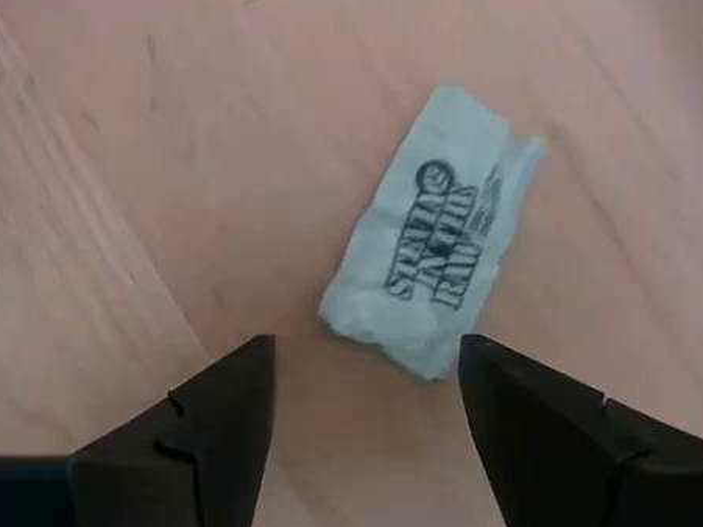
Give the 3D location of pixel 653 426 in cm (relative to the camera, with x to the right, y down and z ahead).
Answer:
(4.0, 2.2, 6.8)

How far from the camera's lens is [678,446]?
2.47 inches

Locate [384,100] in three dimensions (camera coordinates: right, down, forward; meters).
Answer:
(0.007, -0.036, 0.113)

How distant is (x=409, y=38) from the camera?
0.115 meters

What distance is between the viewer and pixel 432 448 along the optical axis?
0.111 meters

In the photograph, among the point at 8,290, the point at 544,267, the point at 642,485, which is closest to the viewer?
the point at 642,485

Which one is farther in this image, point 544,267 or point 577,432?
point 544,267

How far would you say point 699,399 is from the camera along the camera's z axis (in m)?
0.123

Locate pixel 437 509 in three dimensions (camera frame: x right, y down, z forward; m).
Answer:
(0.019, 0.054, 0.111)

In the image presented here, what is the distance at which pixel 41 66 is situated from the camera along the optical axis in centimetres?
10.0

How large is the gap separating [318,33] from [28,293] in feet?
0.272

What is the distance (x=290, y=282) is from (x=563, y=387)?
56 millimetres

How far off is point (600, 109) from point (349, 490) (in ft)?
0.343

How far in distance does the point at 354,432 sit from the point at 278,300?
3.3cm

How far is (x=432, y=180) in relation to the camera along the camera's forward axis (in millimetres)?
112

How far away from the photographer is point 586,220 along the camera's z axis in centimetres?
12.0

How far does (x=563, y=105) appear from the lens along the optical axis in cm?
12.1

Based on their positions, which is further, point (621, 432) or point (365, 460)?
point (365, 460)

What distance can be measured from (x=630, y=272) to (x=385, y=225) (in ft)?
0.197

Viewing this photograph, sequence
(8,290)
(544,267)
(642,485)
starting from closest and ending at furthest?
(642,485) < (8,290) < (544,267)

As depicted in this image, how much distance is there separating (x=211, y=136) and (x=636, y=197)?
0.099 metres

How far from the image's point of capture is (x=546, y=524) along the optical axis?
0.075 meters

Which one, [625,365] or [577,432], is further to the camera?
[625,365]
